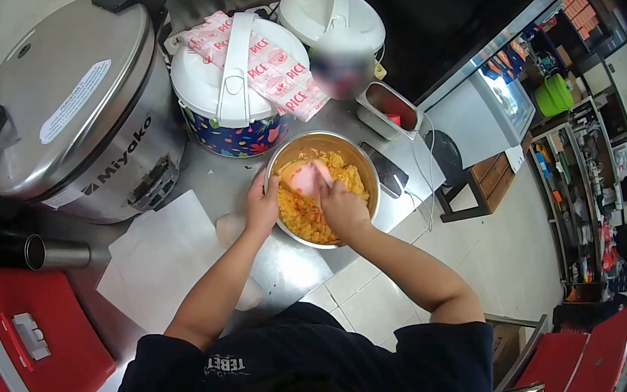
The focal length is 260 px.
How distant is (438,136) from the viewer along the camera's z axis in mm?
1164

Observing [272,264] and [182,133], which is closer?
[182,133]

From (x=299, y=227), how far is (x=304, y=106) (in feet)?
0.841

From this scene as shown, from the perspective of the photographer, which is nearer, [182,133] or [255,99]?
[255,99]

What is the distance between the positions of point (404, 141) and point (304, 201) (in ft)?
1.187

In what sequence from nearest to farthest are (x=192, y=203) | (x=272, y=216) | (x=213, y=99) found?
(x=213, y=99) → (x=272, y=216) → (x=192, y=203)

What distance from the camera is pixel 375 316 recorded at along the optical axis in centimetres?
136.0

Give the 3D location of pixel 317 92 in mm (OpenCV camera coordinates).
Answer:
(9, -158, 375)

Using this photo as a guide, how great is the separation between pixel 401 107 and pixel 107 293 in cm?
87.1

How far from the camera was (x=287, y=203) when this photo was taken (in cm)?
56.5

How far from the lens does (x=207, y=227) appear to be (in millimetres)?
516

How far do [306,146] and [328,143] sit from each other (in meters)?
0.050

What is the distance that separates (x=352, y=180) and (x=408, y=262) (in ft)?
0.813

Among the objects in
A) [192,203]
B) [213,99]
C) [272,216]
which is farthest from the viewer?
[192,203]

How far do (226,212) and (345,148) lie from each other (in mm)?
294

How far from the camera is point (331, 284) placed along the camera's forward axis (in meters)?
1.342

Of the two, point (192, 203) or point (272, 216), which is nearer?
point (272, 216)

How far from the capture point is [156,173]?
38.7 centimetres

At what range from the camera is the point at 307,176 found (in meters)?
0.522

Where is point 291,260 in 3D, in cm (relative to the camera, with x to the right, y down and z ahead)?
(-4.7, 14.3, 55.8)

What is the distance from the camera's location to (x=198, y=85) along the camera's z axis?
354 mm

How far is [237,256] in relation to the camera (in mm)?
391

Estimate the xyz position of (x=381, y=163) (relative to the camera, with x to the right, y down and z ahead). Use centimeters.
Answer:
(18.1, -8.4, 66.1)
